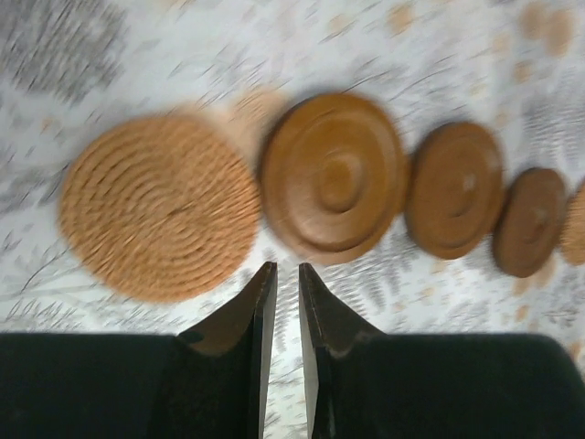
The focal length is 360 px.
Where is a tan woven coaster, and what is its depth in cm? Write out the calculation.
Position in the image: (161, 200)
Endpoints: (100, 137), (222, 280)
Apparent size = sqrt((222 - 100)^2 + (280 - 137)^2) = 188 px
Actual size ≈ 9.8 cm
Distance = focal length * actual size / apparent size = 360 * 9.8 / 188 = 18.8 cm
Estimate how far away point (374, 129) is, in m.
0.227
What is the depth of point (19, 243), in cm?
16.2
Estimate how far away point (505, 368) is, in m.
0.033
